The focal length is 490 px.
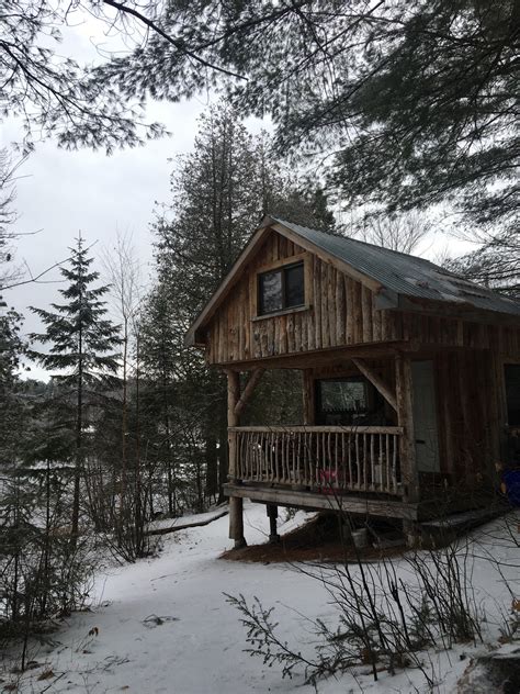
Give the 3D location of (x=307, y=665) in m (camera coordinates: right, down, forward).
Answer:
(0.38, 2.52, 3.90)

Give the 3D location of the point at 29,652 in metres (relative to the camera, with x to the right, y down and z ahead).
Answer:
(-2.40, 3.18, 5.14)

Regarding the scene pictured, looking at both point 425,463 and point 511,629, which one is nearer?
point 511,629

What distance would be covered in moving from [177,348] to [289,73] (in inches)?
540

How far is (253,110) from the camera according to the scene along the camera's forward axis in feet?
20.4

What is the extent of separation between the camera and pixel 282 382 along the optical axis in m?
18.4

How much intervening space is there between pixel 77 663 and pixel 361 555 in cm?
438

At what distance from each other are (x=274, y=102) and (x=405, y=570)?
19.7 ft

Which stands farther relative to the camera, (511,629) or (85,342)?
(85,342)

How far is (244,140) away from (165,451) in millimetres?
11878

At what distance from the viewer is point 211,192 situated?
17922mm

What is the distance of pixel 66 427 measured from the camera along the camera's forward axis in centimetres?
1673

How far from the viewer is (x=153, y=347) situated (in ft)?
62.3

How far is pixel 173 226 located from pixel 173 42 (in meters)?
13.7

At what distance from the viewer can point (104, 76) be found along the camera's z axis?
15.9 ft

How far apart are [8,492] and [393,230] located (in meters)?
20.2

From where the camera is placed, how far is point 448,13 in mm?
5320

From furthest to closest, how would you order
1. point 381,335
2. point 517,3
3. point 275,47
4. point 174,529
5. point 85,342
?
1. point 85,342
2. point 174,529
3. point 381,335
4. point 275,47
5. point 517,3

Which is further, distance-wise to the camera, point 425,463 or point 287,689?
point 425,463

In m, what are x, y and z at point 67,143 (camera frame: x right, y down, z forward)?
(-2.01, -2.12, 5.15)

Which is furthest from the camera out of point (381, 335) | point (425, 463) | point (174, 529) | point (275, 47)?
point (174, 529)

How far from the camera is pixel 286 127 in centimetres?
661

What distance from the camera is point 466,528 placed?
6828 mm
